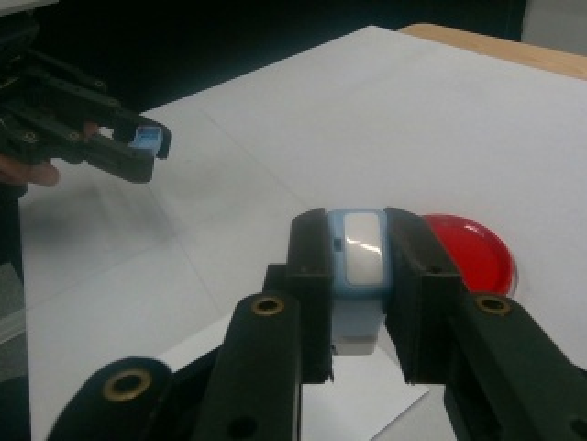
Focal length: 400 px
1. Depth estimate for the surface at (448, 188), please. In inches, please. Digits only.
11.2
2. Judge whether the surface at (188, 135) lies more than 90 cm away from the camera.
Nope
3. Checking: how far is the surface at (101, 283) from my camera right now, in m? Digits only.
0.283
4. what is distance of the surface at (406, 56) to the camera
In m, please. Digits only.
0.474
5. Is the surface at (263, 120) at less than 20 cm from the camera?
Nope
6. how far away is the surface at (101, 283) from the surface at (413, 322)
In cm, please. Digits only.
26.0
